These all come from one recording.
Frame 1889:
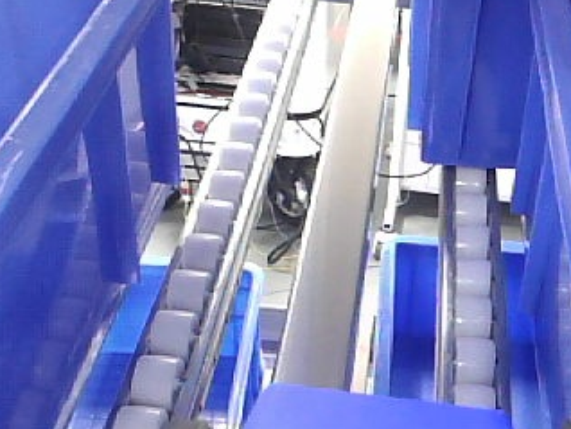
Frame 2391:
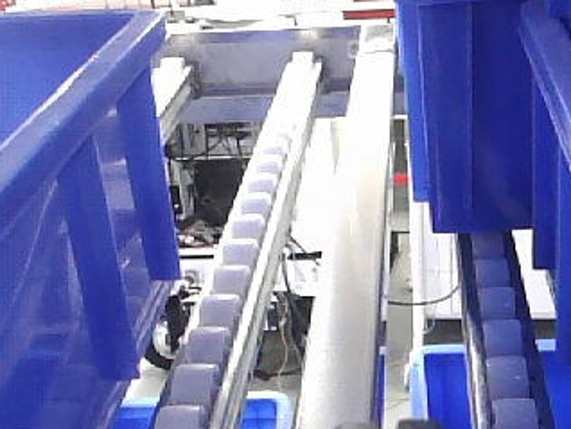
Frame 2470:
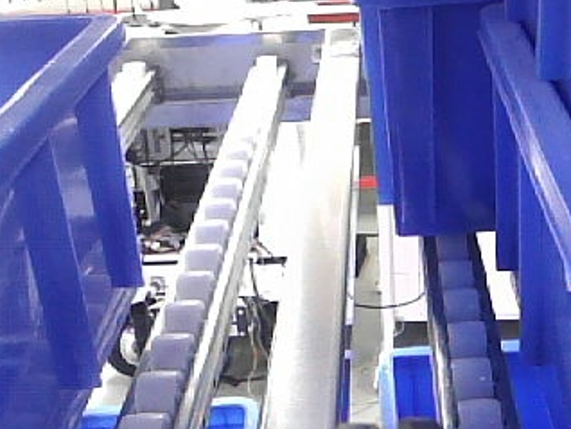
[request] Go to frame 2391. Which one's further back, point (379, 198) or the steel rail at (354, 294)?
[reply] Point (379, 198).
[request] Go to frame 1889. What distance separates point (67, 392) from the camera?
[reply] 44.1 centimeters.
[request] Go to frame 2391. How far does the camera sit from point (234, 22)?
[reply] 105.9 centimeters.
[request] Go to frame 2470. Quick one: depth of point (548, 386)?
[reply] 40.9 centimeters.
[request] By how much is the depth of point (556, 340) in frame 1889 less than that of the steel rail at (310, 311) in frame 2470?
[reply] 7.2 centimeters.
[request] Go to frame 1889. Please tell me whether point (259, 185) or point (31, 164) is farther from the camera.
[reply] Point (259, 185).
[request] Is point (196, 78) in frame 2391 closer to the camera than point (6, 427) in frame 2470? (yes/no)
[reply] No.
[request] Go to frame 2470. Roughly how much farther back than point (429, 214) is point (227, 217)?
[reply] 8.7 centimeters.
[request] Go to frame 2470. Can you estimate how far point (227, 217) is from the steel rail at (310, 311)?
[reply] 18.3 centimeters.
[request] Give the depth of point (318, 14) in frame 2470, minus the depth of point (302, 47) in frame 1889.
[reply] 29.3 centimeters.
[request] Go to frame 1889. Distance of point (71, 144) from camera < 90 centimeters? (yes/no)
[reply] Yes.
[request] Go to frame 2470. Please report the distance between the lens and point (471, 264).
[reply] 56.3 centimeters.
